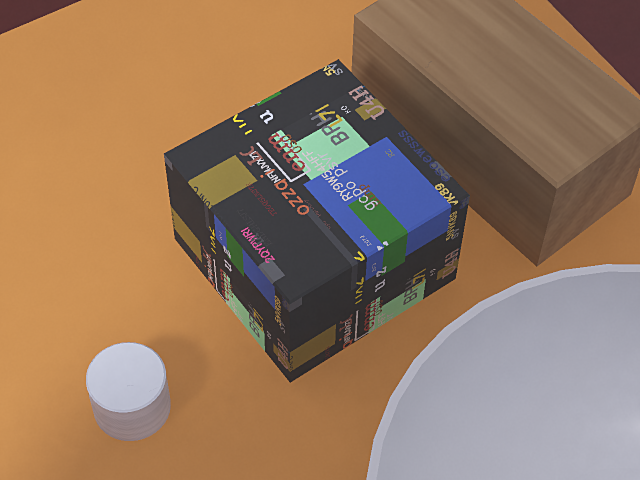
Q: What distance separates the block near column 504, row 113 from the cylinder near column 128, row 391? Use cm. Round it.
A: Just about 17 centimeters.
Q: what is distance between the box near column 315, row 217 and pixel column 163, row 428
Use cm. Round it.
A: It's about 9 centimeters.
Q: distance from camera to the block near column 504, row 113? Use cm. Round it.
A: About 51 centimeters from the camera.
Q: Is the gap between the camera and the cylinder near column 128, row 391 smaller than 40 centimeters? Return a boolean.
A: false
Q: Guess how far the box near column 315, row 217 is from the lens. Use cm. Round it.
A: It's roughly 48 centimeters from the lens.
